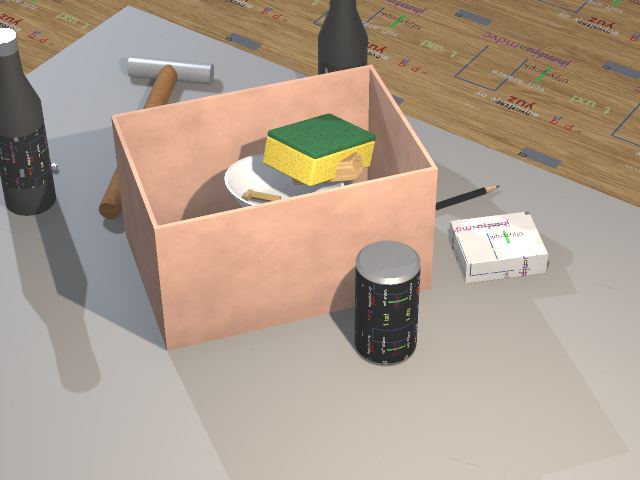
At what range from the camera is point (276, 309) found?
1.586m

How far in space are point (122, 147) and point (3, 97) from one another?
17.1 centimetres

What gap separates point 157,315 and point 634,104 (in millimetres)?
1813

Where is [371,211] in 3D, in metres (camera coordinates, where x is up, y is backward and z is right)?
(0.030, -1.540, 0.053)

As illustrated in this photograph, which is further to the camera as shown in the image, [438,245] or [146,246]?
[438,245]

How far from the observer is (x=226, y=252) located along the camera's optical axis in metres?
1.511

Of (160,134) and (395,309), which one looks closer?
(395,309)

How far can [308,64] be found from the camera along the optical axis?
3272 millimetres

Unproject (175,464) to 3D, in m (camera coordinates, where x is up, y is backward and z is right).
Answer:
(-0.220, -1.456, -0.142)

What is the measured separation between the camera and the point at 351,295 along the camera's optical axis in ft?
5.281

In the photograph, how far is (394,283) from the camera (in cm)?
147.7

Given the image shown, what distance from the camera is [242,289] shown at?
5.091ft

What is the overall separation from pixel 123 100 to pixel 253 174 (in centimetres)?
34.5

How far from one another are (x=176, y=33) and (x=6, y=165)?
42.2 cm

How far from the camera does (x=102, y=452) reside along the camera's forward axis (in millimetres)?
1468

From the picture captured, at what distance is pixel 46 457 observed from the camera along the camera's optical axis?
4.802 ft
